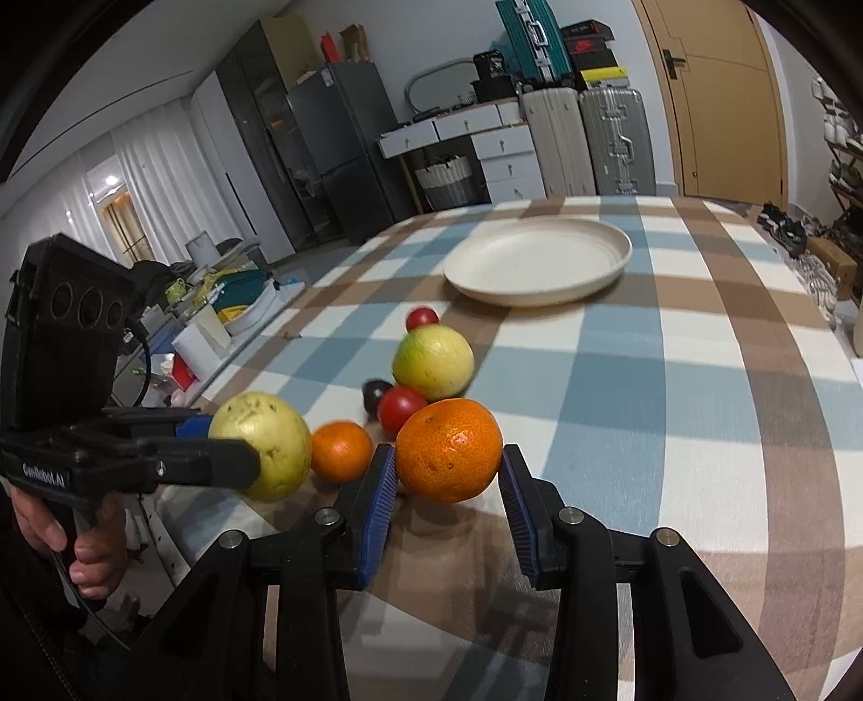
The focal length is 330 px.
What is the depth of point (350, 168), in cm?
193.1
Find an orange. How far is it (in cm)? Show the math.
Pixel: (451, 444)
Opposite edges: (395, 450), (501, 450)
Apparent size = 501 - 395 = 106 px
True size ≈ 3.7 cm
Depth = focal length * true size / apparent size = 330 * 3.7 / 106 = 11.5 cm
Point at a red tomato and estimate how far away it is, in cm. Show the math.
Pixel: (399, 403)
Opposite edges: (380, 423), (415, 390)
Apparent size = sqrt((415 - 380)^2 + (423 - 390)^2) = 48 px
True size ≈ 2.9 cm
Depth = focal length * true size / apparent size = 330 * 2.9 / 48 = 19.9 cm
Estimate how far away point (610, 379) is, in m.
0.195
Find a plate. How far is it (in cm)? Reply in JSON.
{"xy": [540, 261], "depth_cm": 33.4}
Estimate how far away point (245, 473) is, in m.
0.103
